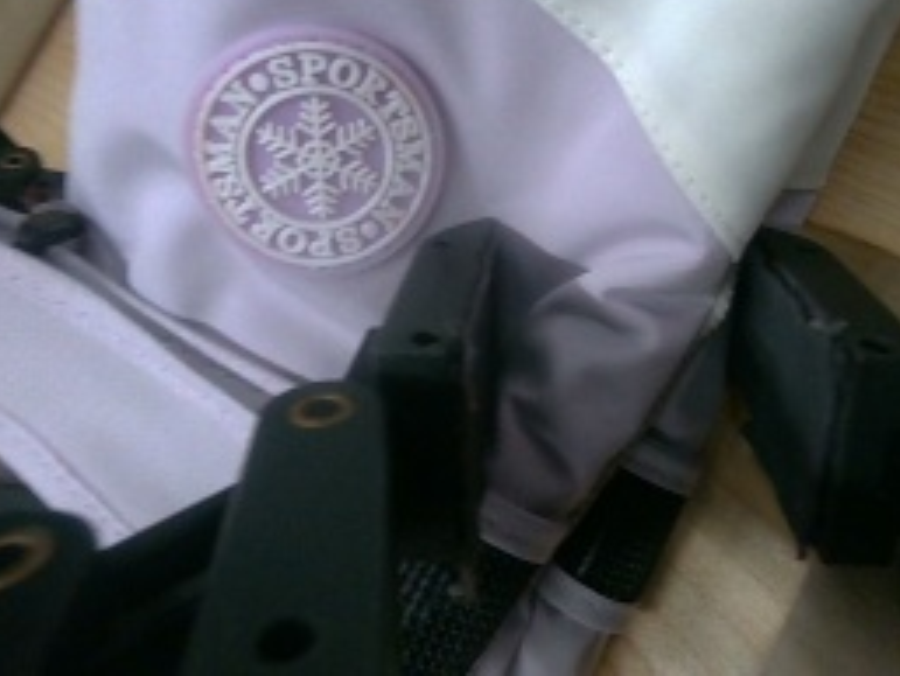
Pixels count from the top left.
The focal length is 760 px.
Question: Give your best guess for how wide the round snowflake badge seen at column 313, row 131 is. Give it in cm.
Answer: Around 2.8 cm, I'd say.

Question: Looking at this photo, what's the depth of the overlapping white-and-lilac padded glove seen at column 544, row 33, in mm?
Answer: 86 mm.

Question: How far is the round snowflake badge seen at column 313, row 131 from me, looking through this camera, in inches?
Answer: It's about 3.4 in away.

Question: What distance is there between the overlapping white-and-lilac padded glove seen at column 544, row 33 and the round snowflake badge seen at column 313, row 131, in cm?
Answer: Looks like 2.9 cm.

